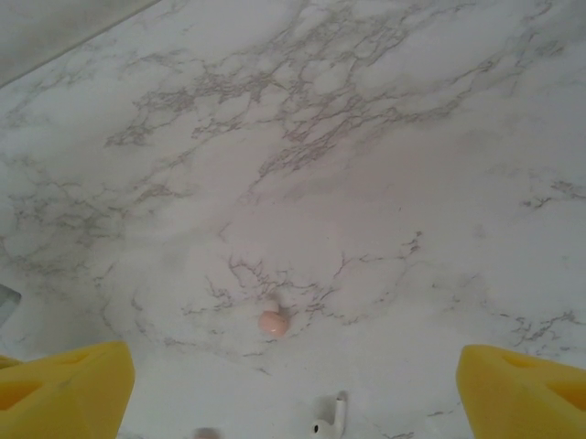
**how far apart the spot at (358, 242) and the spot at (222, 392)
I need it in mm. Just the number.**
149

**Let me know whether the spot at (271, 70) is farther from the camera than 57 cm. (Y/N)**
N.

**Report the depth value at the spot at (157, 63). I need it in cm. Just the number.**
39.2

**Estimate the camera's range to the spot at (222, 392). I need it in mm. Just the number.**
263

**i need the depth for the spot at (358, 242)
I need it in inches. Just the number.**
10.1

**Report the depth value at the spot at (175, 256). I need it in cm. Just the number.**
31.2

